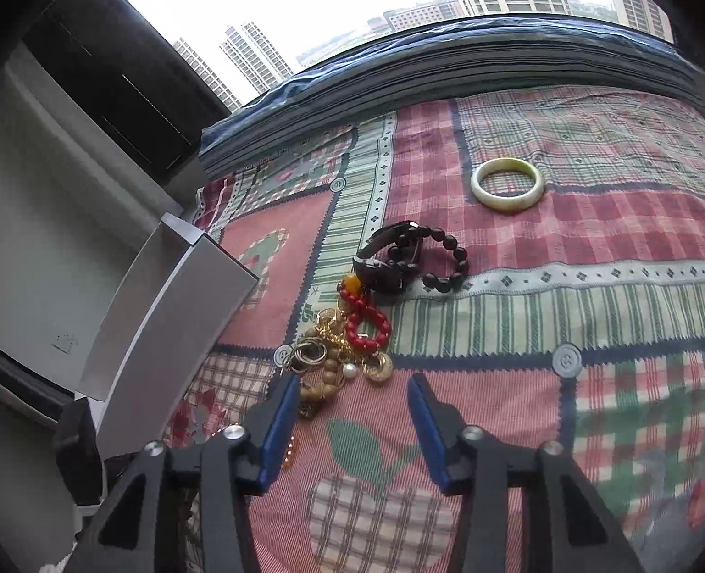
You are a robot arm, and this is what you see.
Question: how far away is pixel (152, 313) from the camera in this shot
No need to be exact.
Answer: About 10 inches from the camera.

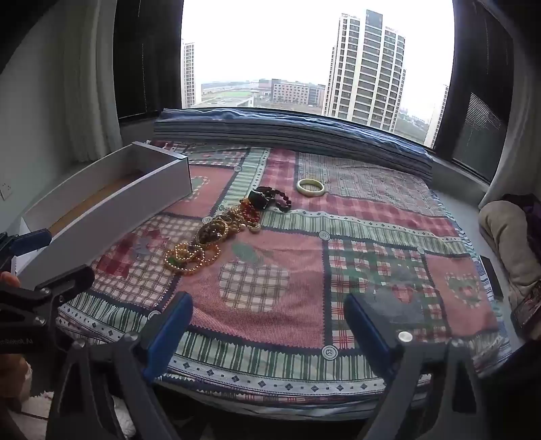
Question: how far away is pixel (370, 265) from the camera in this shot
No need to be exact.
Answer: About 14 inches from the camera.

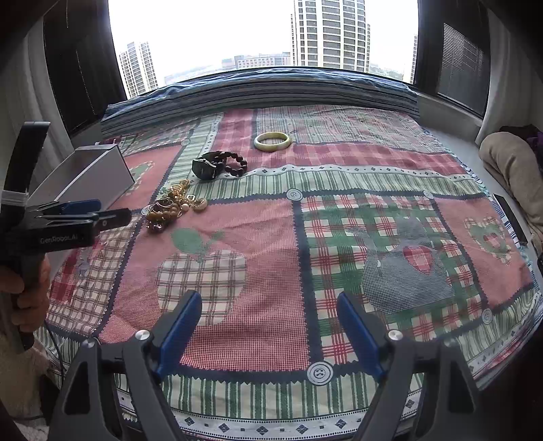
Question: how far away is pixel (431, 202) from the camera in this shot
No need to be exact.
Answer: About 11 inches from the camera.

